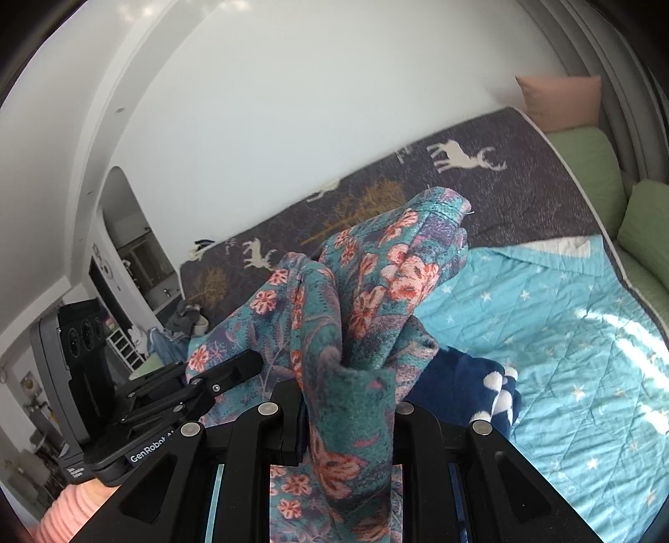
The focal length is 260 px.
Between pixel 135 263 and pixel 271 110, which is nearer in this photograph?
pixel 271 110

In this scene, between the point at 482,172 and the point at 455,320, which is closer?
the point at 455,320

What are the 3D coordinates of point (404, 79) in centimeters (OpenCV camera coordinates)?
(27.2, -85.5, 74.6)

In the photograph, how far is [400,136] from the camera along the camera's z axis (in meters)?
0.88

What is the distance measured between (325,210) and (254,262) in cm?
41.6

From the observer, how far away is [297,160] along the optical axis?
1.05 m

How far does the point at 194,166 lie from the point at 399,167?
114.7cm

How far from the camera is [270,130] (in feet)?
3.30

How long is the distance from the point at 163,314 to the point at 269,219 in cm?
223.4

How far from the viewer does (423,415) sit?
80 millimetres

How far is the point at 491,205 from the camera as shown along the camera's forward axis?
0.63 metres

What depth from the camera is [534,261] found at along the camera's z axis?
49.8 cm

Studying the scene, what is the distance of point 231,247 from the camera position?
1.23m

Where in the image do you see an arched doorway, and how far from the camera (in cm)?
[134,242], 265.5 cm

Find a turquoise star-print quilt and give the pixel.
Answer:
(565, 334)

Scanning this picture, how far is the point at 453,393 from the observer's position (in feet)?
0.83

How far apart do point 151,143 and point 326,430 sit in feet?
6.46

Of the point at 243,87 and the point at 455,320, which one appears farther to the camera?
the point at 243,87

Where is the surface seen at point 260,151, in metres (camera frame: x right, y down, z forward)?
(-0.371, -0.682, 1.071)

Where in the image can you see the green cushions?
(644,222)
